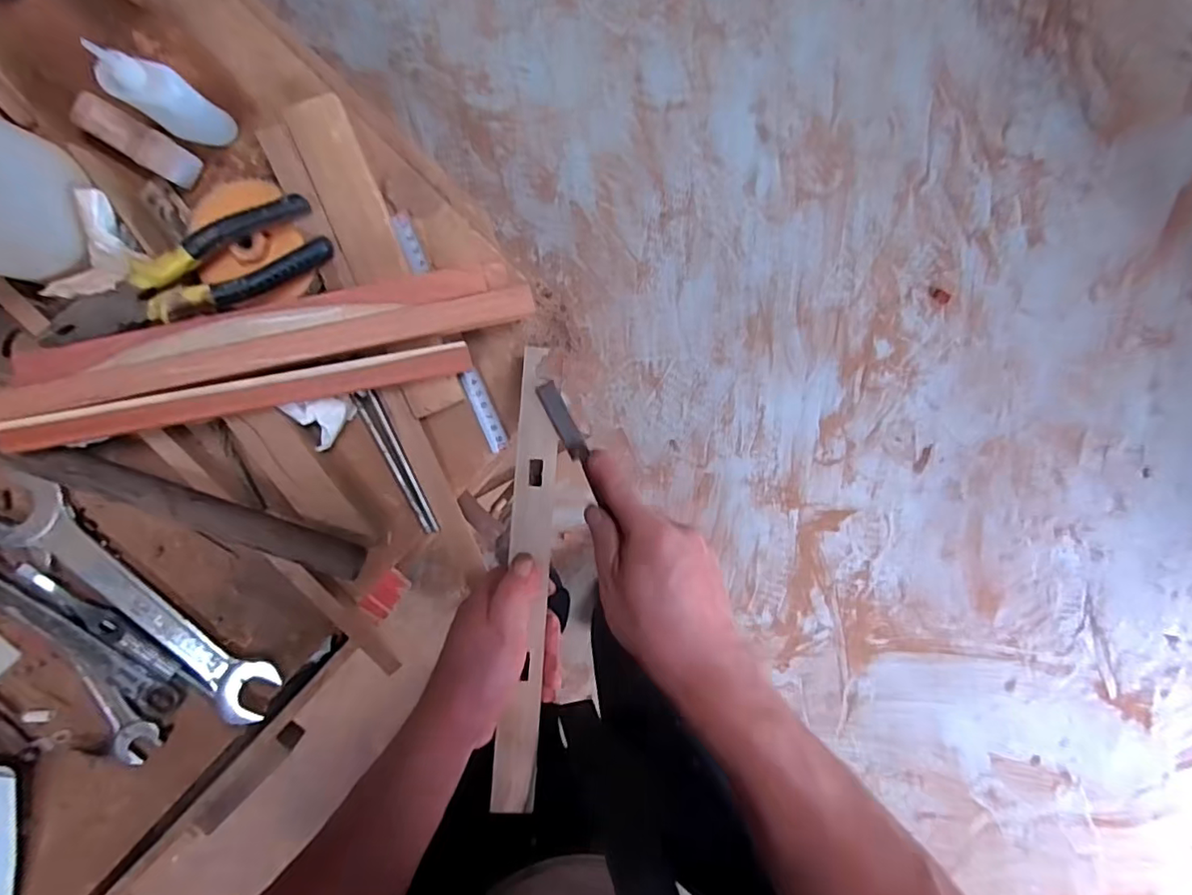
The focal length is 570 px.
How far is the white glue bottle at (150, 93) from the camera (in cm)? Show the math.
Opposite edges: (81, 42), (235, 141)
True size ≈ 12.0 cm
Size in the image = √((235 − 81)² + (141 − 42)²) = 183 px
Distance from the camera = focal length × true size ÷ size in the image = 570 × 12.0 ÷ 183 = 37.4 cm
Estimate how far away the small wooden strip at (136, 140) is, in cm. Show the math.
Opposite edges: (74, 102), (199, 177)
True size ≈ 10.4 cm
Size in the image = √((199 − 74)² + (177 − 102)²) = 146 px
Distance from the camera = focal length × true size ÷ size in the image = 570 × 10.4 ÷ 146 = 40.6 cm
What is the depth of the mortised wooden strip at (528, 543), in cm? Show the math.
Opposite edges: (542, 347), (510, 813)
True size ≈ 33.8 cm
Size in the image = √((542 − 510)² + (813 − 347)²) = 467 px
Distance from the camera = focal length × true size ÷ size in the image = 570 × 33.8 ÷ 467 = 41.3 cm
